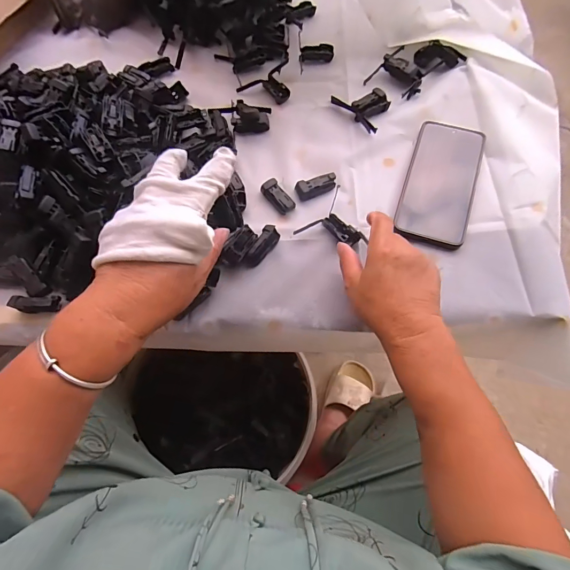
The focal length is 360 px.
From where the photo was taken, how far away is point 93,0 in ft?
1.785

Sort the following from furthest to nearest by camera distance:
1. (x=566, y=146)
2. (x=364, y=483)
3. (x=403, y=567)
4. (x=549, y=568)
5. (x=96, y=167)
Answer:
(x=566, y=146)
(x=364, y=483)
(x=96, y=167)
(x=403, y=567)
(x=549, y=568)

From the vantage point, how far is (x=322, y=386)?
0.842 m

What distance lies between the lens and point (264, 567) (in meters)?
0.220

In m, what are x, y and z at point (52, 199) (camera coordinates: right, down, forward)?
(-0.248, -0.091, 0.383)

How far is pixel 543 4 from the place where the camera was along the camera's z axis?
4.518 ft

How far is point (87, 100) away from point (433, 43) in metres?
0.467

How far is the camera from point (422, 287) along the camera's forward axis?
1.030 feet

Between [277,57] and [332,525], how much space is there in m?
0.572

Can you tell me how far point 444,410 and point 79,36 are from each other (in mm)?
699

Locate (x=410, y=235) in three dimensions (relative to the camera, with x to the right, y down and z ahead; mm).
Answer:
(142, -56, 409)

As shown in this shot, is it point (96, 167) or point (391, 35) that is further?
point (391, 35)

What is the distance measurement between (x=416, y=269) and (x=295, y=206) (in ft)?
0.565

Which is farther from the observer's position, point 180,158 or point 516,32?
point 516,32

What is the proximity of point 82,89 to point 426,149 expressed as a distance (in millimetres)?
431

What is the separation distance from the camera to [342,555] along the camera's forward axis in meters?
0.235

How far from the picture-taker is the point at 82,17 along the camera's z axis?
0.549m

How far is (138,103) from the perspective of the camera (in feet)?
1.441

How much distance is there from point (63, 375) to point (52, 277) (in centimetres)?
19.1

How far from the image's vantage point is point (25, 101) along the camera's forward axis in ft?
1.361

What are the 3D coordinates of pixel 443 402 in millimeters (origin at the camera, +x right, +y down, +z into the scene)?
(122, 90, 277)

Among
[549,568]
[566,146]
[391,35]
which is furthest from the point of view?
[566,146]

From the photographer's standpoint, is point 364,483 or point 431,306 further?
point 364,483
